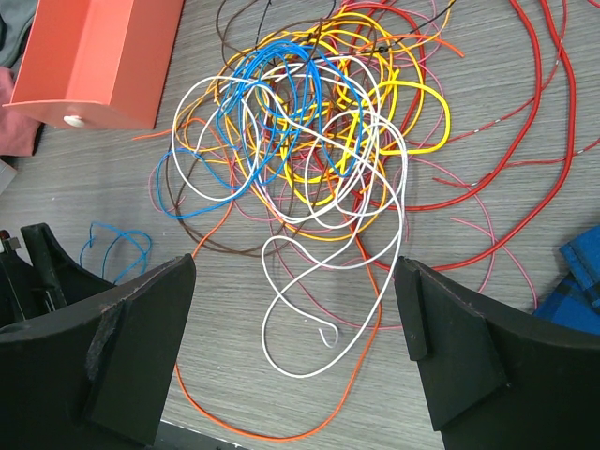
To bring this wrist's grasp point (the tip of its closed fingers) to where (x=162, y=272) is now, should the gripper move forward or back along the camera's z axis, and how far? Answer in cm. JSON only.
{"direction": "back", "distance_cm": 2.9}

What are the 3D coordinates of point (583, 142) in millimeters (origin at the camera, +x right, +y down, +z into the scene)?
(179, -52, 230)

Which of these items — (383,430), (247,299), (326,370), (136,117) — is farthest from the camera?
(136,117)

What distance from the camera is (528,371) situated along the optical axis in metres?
0.066

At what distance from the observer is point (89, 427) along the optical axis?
3.13 inches

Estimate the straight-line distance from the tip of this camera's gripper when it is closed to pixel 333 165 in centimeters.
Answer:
14.5

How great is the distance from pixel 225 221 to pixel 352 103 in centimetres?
15.3

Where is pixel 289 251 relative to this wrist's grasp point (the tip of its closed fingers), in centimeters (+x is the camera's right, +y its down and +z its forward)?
(-0.7, 0.5, 15.6)

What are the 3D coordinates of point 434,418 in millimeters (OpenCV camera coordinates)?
(42, 61, 114)

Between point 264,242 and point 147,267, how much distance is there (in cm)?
13.9

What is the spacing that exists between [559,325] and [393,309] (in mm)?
184

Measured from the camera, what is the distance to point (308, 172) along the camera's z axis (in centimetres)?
30.7

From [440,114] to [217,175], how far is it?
0.202 meters

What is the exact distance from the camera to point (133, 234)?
0.389 metres

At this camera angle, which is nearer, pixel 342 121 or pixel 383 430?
pixel 383 430

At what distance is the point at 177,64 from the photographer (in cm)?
40.3

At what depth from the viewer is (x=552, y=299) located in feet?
0.704

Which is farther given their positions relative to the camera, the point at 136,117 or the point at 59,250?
the point at 136,117

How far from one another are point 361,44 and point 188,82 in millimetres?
190

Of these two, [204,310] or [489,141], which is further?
[204,310]

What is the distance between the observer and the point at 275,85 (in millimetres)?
331

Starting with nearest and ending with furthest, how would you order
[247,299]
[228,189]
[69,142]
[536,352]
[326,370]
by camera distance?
[536,352] < [326,370] < [247,299] < [228,189] < [69,142]

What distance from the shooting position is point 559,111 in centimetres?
23.9

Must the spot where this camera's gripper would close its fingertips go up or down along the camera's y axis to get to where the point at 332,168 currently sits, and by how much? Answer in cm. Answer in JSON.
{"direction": "up", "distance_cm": 6.2}

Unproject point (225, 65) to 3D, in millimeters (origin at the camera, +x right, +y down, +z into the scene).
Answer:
(-77, -162, 372)

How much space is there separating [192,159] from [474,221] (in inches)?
10.44

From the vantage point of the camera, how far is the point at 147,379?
0.350ft
